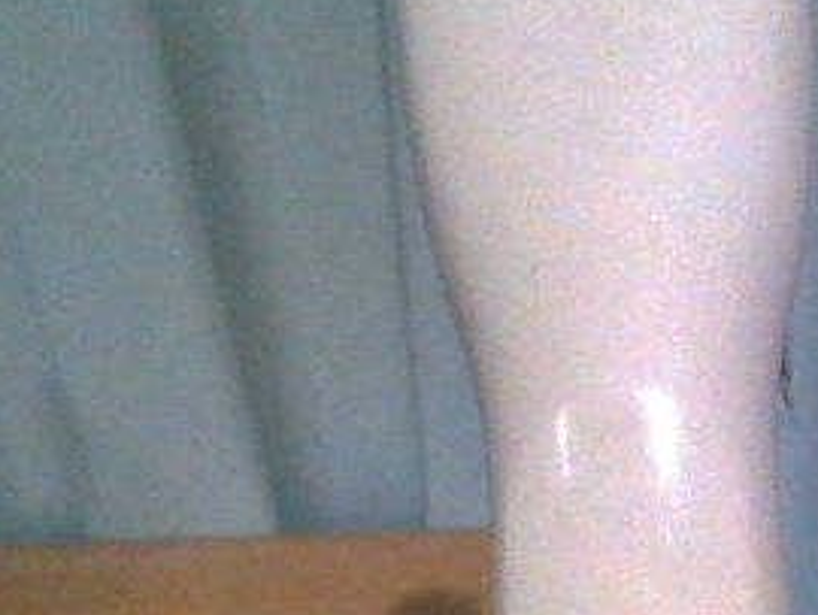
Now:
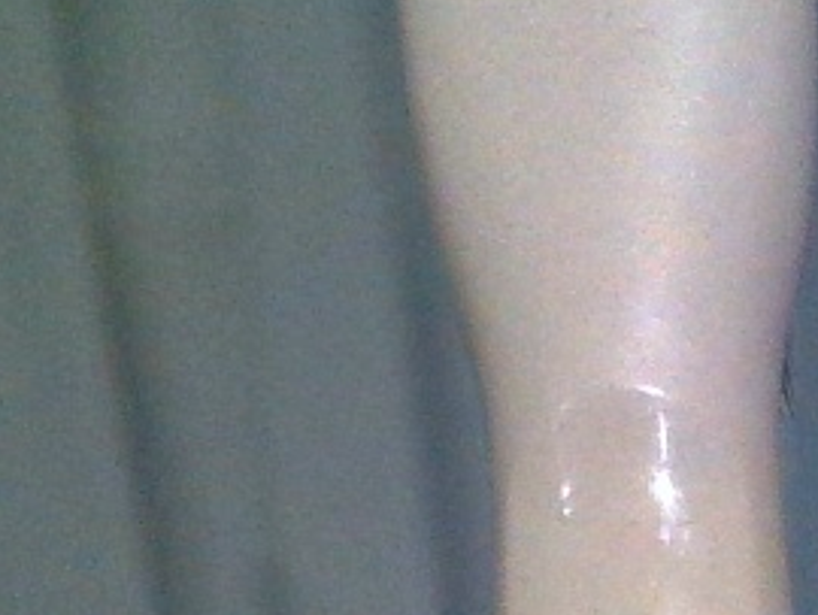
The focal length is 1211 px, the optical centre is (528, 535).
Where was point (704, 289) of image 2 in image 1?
moved
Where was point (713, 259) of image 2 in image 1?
moved
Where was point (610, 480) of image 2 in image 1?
moved
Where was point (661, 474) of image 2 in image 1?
moved
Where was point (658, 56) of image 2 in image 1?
moved
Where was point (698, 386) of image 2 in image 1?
moved
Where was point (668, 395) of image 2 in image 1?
moved
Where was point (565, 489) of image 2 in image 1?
moved
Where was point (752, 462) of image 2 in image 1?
moved
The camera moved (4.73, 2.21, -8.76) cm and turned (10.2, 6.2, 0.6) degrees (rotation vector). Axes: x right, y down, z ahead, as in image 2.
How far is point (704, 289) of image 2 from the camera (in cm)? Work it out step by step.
In image 1: it moved, so can't triangulate
Depth by eye ≈ 9.2 cm
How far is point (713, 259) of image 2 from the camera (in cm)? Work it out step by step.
In image 1: it moved, so can't triangulate
Depth by eye ≈ 9.3 cm
